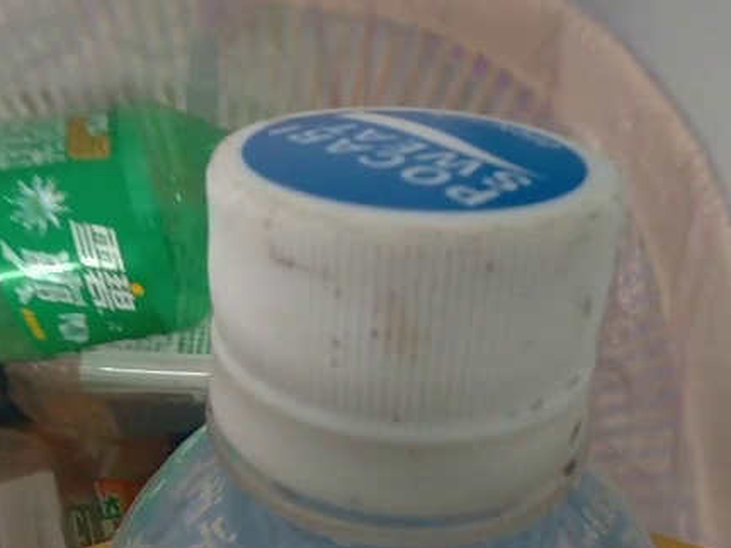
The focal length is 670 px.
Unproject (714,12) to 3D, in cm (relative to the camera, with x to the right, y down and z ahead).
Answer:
(17.8, -13.2, 34.6)

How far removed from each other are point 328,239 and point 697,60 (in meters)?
0.378

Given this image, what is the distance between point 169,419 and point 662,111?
20.9 cm

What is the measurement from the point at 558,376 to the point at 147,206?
11.9cm

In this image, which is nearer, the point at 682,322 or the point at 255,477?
the point at 255,477

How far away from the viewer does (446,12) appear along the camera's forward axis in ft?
0.477

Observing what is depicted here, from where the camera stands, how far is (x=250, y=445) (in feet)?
0.200

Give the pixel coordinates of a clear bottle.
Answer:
[395, 429]

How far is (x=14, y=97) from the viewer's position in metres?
0.171

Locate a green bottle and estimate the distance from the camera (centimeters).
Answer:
[21, 251], 14.8 centimeters

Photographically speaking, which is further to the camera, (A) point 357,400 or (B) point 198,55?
(B) point 198,55

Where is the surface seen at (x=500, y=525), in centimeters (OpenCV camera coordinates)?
(1.2, 2.3, 6.0)

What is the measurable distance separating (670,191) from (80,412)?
8.78 inches

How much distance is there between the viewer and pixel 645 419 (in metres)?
0.144

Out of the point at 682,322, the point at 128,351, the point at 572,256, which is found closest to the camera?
the point at 572,256

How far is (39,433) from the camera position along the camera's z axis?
0.254 m

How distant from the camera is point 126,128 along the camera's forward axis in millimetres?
161

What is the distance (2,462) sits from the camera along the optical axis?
220 millimetres

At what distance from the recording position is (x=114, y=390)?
22.1cm
